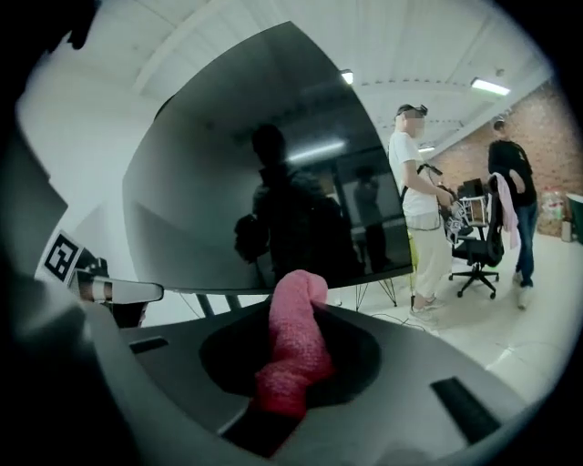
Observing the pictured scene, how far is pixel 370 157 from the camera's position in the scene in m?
0.181

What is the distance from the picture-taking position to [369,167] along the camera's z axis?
184mm

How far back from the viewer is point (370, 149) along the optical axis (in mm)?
179

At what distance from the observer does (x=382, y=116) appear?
79.23 inches

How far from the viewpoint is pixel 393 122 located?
2.169 meters
